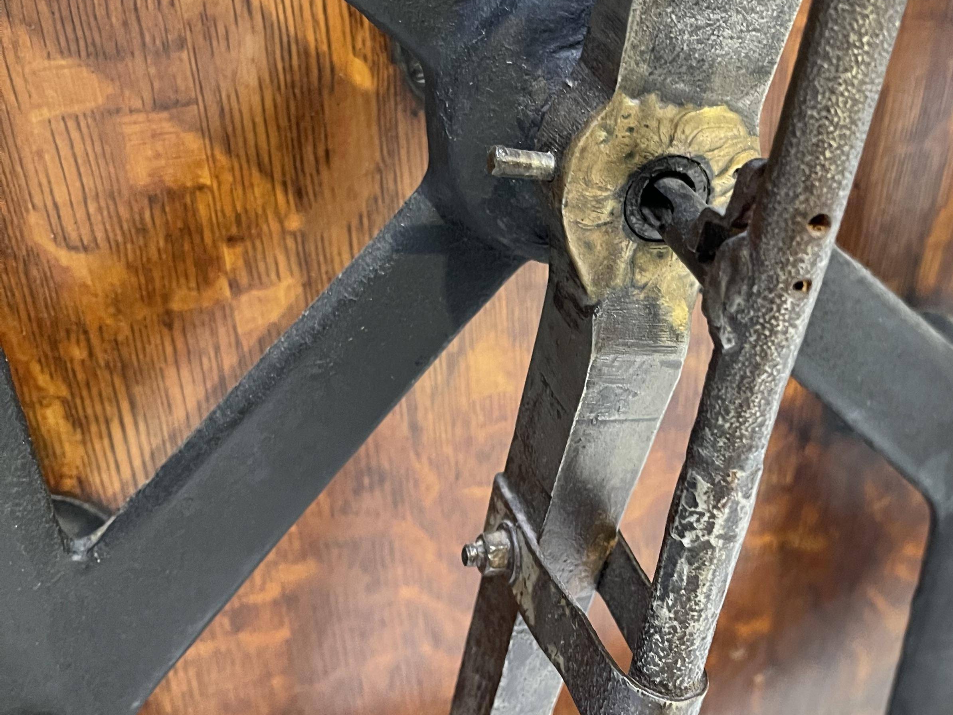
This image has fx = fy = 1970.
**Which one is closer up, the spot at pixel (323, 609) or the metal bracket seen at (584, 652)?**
The metal bracket seen at (584, 652)

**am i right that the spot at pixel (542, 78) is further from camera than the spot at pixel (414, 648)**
No

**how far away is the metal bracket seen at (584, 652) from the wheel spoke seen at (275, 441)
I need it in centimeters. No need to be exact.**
Approx. 10 centimeters

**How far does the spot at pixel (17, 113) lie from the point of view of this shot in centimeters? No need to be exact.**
Approx. 46 centimeters

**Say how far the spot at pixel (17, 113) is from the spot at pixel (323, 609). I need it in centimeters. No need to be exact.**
Approx. 17 centimeters

